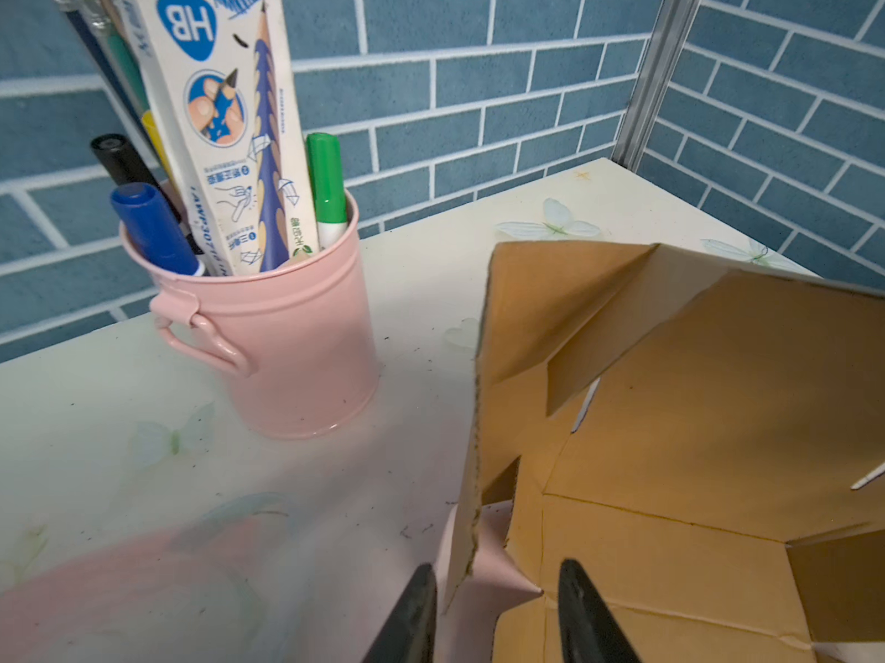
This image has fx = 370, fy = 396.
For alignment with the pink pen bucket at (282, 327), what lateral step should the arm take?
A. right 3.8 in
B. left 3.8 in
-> B. left 3.8 in
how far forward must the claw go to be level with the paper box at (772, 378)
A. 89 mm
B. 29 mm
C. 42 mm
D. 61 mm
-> D. 61 mm
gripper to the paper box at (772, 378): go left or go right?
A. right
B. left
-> A. right
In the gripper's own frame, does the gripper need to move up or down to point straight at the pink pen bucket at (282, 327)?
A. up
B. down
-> A. up
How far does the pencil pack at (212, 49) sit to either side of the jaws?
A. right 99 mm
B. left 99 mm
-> B. left 99 mm
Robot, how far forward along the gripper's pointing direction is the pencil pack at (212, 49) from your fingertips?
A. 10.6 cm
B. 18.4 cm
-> A. 10.6 cm
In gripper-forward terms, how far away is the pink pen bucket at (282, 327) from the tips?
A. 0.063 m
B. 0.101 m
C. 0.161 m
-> B. 0.101 m
